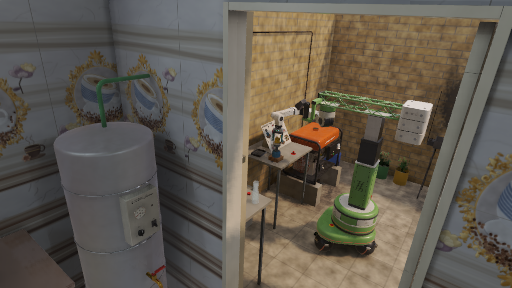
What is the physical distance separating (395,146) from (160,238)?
11.576 ft

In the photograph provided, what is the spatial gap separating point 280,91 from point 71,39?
229.7cm

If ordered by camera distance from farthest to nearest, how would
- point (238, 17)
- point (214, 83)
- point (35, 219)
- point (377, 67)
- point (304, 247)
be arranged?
1. point (377, 67)
2. point (304, 247)
3. point (35, 219)
4. point (214, 83)
5. point (238, 17)

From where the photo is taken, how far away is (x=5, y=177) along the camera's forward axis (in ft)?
5.107

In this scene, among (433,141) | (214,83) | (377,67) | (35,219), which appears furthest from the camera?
(377,67)

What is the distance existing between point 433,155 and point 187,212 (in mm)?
3095

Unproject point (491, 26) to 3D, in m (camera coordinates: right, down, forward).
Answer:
(0.670, -0.334, 0.857)

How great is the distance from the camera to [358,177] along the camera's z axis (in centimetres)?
257.7

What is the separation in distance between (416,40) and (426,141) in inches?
51.08

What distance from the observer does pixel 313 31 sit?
149.28 inches

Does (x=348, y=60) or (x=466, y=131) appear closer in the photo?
(x=466, y=131)

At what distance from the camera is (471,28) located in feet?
11.033

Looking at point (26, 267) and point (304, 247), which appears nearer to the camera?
point (26, 267)

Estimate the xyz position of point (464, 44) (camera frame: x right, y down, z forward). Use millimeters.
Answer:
(2383, -1137, 3440)

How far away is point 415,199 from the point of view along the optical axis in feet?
12.492

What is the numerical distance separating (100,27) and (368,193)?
2323 mm

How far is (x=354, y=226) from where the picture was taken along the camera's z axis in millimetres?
2638

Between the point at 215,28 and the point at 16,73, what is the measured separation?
1.025 meters

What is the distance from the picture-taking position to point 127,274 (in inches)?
65.80

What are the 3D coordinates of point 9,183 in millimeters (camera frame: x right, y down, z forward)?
(-1292, 207, 1578)

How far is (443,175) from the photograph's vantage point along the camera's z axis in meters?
1.042

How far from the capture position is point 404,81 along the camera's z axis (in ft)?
12.861
